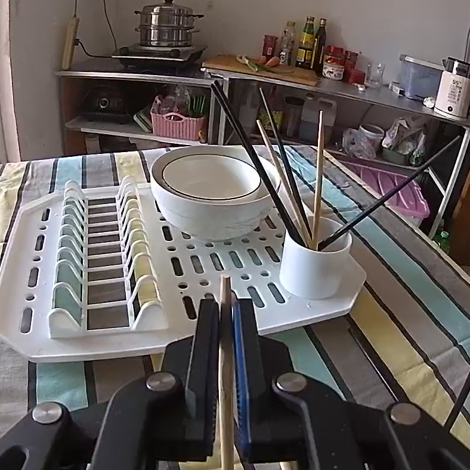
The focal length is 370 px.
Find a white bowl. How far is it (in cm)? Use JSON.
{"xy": [210, 178], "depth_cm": 46.4}
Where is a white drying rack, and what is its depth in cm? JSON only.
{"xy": [98, 278], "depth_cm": 36.7}
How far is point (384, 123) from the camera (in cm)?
169.3
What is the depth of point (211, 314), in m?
0.110
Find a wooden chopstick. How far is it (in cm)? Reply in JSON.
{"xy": [297, 208], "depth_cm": 37.3}
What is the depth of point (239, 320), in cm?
10.6
